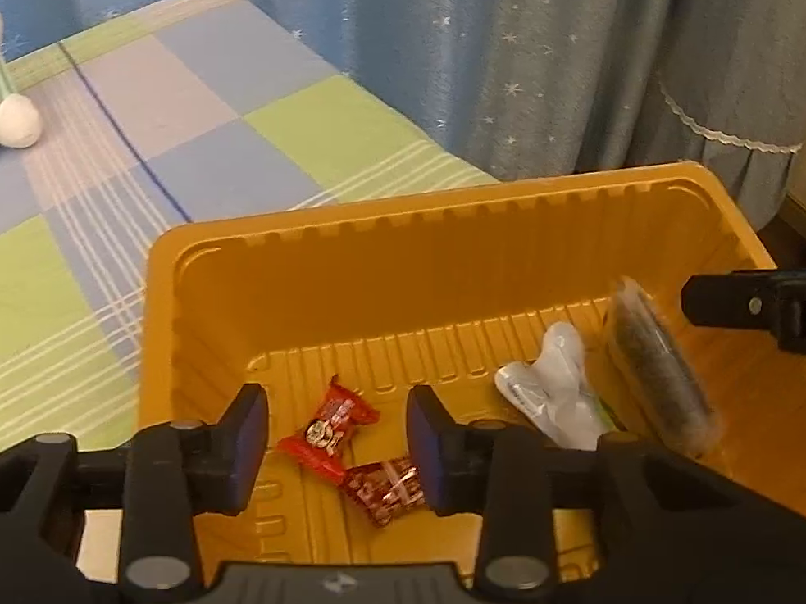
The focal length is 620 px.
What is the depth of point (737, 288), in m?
0.17
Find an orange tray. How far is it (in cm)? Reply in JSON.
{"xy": [397, 294], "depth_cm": 28.2}
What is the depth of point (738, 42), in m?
0.87
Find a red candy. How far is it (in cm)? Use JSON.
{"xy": [315, 446], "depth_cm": 24.4}
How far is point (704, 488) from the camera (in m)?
0.07
